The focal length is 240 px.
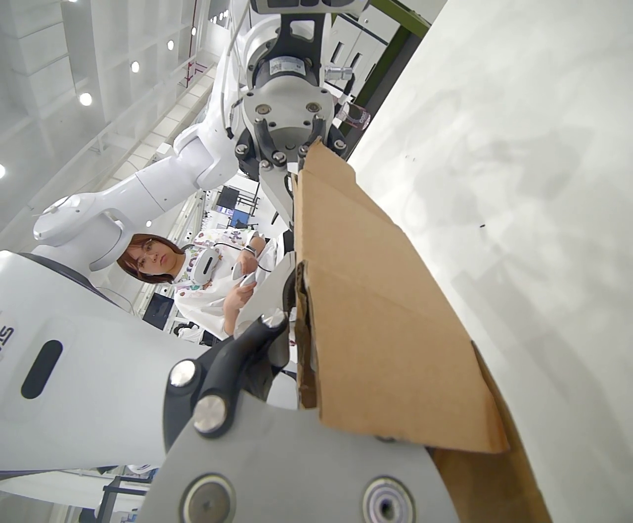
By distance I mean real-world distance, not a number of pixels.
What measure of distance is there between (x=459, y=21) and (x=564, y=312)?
386mm

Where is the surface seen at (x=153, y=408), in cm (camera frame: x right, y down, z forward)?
(-24.5, 24.8, 33.7)

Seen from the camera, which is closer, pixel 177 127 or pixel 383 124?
pixel 383 124

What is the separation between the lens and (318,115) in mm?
173

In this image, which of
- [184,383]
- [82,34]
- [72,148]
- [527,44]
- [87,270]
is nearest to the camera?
[184,383]

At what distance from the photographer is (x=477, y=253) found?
8.48 inches

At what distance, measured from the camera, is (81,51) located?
10.160 ft

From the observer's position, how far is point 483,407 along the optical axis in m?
0.070

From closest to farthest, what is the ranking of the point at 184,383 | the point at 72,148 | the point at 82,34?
the point at 184,383 < the point at 82,34 < the point at 72,148

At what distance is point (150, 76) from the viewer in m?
4.429

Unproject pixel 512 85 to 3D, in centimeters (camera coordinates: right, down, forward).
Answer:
(19.4, -15.7, 21.3)

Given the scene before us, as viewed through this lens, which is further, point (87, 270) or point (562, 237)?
point (87, 270)

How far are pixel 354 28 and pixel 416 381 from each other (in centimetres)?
155.1

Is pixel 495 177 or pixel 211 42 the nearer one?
pixel 495 177

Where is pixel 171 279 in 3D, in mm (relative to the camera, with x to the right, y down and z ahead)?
(-572, 133, 933)

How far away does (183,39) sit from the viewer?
4.767 meters

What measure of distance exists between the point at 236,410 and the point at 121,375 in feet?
1.306

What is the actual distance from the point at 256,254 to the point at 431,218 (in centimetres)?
77.5

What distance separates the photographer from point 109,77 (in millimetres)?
3630

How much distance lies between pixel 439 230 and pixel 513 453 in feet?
0.766

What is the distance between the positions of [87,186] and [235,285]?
481.9cm

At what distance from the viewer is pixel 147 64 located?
4.231 metres

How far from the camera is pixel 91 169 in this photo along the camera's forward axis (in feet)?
12.730
